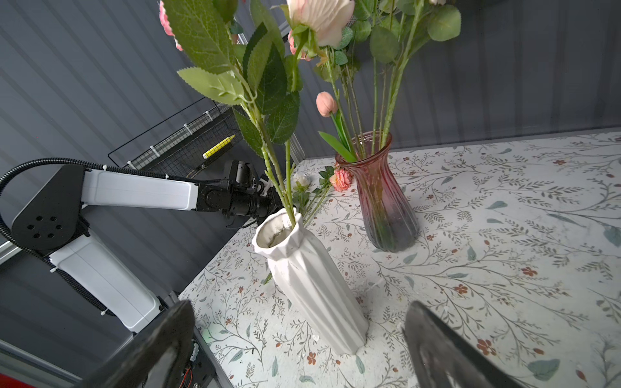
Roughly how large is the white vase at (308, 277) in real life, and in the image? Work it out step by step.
True size ≈ 24.2 cm
Edges: (267, 218), (358, 348)
Size in the image = sqrt((358 - 267)^2 + (348 - 218)^2) = 159 px
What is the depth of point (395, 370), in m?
0.305
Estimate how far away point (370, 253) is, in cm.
46.9
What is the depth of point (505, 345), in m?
0.272
